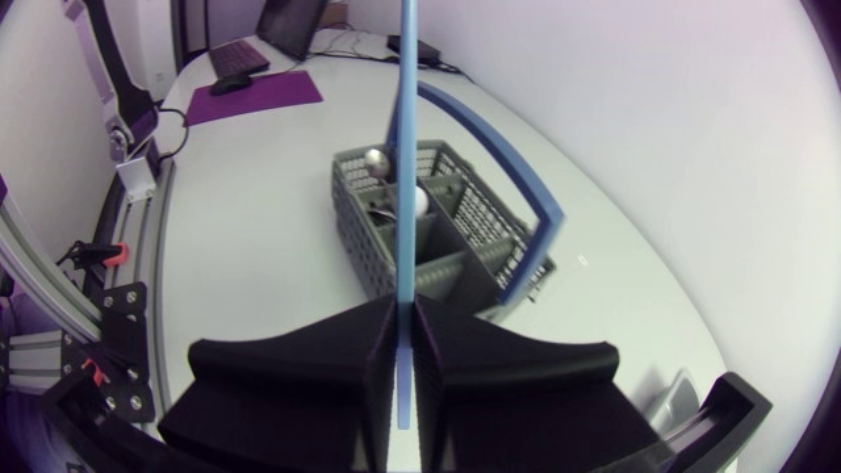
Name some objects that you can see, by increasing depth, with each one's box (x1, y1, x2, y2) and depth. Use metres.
- gray cutlery basket: [331, 141, 555, 321], 0.265 m
- black computer mouse: [210, 74, 252, 96], 0.637 m
- purple mouse pad: [187, 71, 323, 126], 0.684 m
- brown cardboard box: [318, 3, 348, 28], 1.759 m

